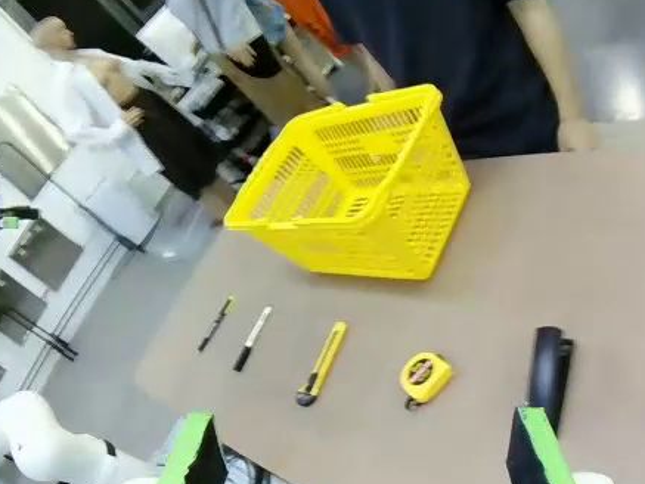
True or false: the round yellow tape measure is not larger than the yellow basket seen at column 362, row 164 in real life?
True.

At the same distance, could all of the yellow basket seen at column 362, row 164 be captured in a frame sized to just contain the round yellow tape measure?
No.

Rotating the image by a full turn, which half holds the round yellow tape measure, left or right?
Right.

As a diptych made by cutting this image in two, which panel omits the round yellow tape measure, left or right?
Left.

